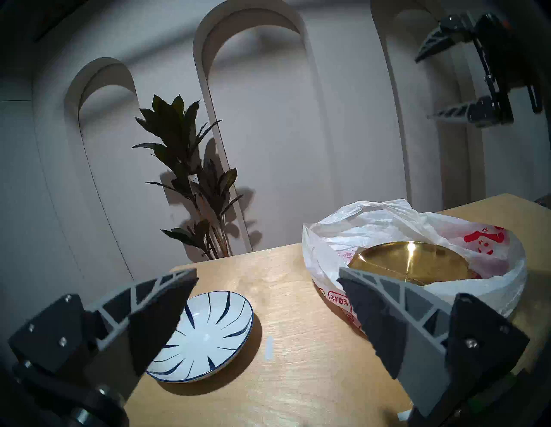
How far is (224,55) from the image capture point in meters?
1.470

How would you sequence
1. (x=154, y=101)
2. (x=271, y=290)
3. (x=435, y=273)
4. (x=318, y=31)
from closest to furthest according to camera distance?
(x=435, y=273)
(x=271, y=290)
(x=154, y=101)
(x=318, y=31)

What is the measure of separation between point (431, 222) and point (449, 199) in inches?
71.25

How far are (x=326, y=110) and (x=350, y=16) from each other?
71.7 cm

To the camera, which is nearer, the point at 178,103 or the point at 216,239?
the point at 178,103

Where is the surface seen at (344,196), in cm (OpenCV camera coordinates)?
(53.9, -11.8, 153.8)

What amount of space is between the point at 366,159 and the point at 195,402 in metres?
1.588

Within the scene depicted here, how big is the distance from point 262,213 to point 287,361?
153.3 centimetres

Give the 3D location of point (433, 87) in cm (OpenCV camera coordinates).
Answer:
(134.1, -104.3, 146.6)

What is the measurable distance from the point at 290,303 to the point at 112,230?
215.3cm

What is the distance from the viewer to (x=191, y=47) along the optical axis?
1289 mm

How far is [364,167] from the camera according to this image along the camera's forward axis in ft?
4.849

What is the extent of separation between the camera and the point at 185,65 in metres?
1.322

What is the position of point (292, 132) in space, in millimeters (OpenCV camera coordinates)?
(162, -628, 1606)

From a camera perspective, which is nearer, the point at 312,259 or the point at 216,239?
the point at 312,259

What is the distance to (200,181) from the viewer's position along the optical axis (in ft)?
4.605

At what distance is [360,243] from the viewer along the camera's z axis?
1.624 ft

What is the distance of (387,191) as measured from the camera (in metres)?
1.514

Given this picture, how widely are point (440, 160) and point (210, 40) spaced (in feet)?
7.000

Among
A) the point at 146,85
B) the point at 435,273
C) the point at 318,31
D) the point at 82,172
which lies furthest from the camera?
the point at 82,172

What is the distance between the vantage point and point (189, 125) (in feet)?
4.061

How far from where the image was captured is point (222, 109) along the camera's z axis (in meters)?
1.580

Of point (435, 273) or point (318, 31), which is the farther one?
point (318, 31)
